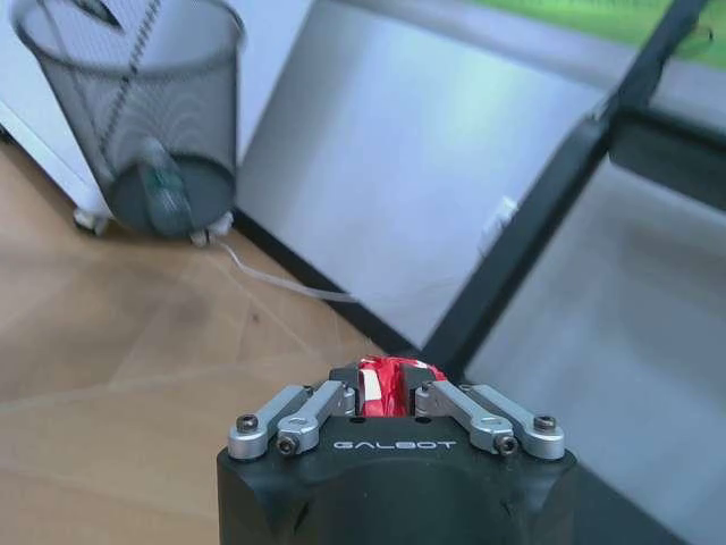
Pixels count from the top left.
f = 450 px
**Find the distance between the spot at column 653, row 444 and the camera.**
Maybe 0.736 m.

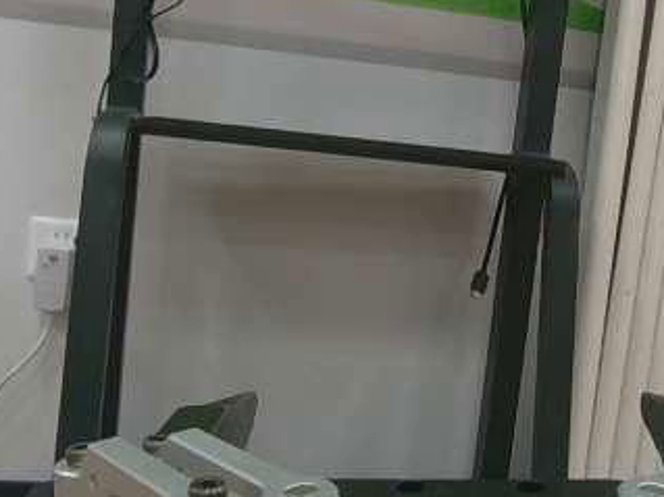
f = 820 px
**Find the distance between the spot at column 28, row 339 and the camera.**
Maybe 1.144 m.

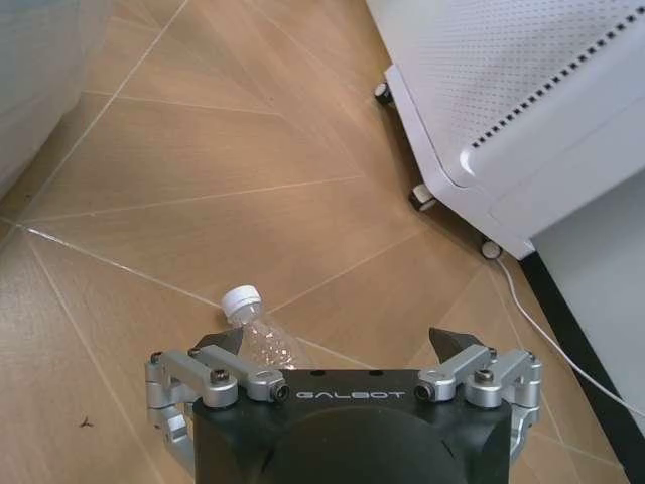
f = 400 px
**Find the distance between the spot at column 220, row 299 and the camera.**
Maybe 0.360 m.

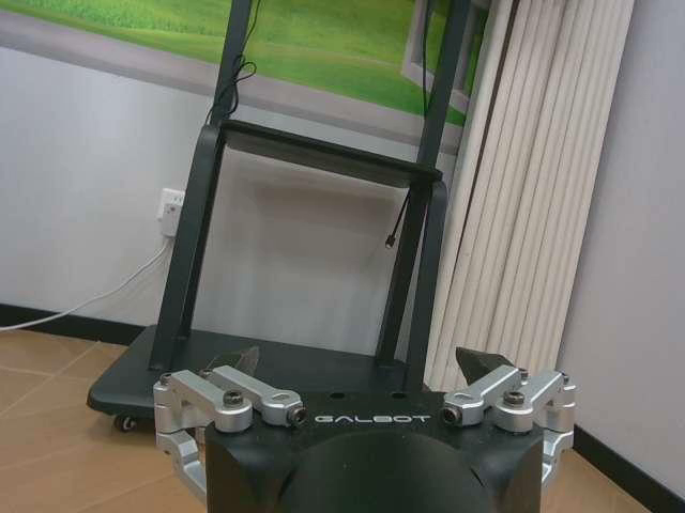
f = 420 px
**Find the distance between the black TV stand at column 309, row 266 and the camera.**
Maybe 1.146 m.

